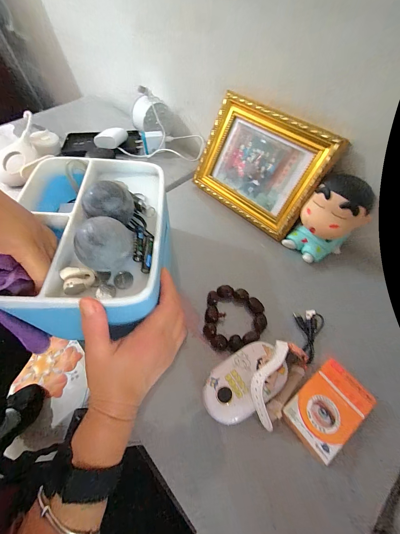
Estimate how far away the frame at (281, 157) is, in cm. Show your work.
Opposite edges: (223, 98), (344, 154)
Actual size ≈ 21.6 cm
Size in the image = sqrt((344 - 223)^2 + (154 - 98)^2) = 133 px
Focal length ≈ 230 px
Distance from the camera = focal length * actual size / size in the image = 230 * 21.6 / 133 = 37.4 cm
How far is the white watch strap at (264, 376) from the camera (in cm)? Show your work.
Opposite edges: (282, 341), (265, 428)
Actual size ≈ 9.3 cm
Size in the image = sqrt((282 - 265)^2 + (428 - 341)^2) = 89 px
Distance from the camera = focal length * actual size / size in the image = 230 * 9.3 / 89 = 24.0 cm
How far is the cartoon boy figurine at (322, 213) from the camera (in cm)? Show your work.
Opposite edges: (364, 180), (303, 261)
Actual size ≈ 14.5 cm
Size in the image = sqrt((364 - 303)^2 + (261 - 180)^2) = 101 px
Distance from the camera = focal length * actual size / size in the image = 230 * 14.5 / 101 = 33.0 cm
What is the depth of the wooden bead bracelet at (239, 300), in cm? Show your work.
Opposite edges: (230, 286), (230, 353)
Actual size ≈ 8.7 cm
Size in the image = 353 - 286 = 67 px
Distance from the camera = focal length * actual size / size in the image = 230 * 8.7 / 67 = 29.9 cm
